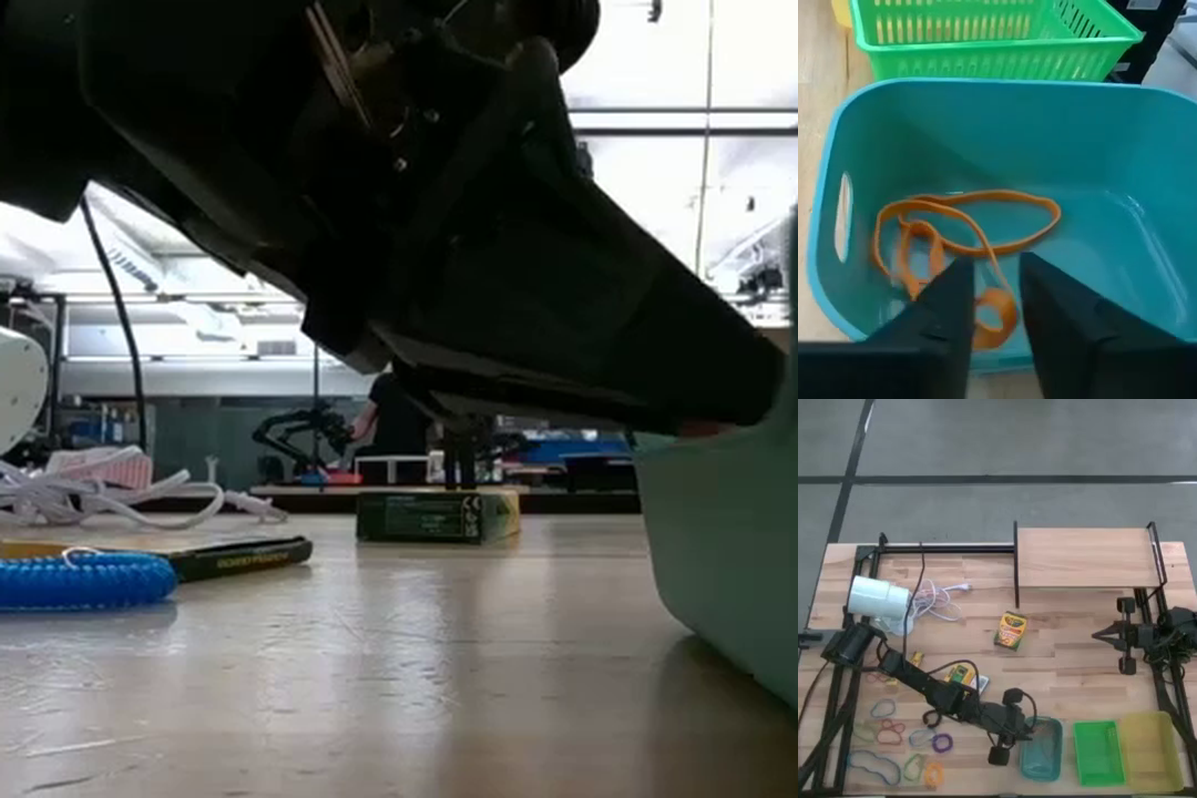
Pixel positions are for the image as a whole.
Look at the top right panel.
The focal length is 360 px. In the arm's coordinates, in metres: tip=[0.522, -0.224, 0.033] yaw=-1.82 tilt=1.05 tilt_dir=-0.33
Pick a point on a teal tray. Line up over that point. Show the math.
Teal tray: at (1129, 144)
Going straight down, the gripper lands at: (981, 312)
Offset right in the image ≈ 0.065 m
Offset up in the image ≈ 0.068 m
Image right, in the arm's axes = (cos(yaw), sin(yaw)) = (cos(-1.82), sin(-1.82)) = (-0.247, -0.969)
Image up, in the arm's axes = (-sin(yaw), cos(yaw)) = (0.969, -0.247)
Move = offset right × image right + offset up × image up = 0.065 × (-0.247, -0.969) + 0.068 × (0.969, -0.247) = (0.050, -0.080) m
Target = tip + move = (0.522, -0.224) + (0.050, -0.080) = (0.572, -0.304) m
Length of the move = √(0.050² + (-0.080)²) = 0.094 m
Lined up before moving (within 0.02 m)? 0.094 ≥ 0.02, so no
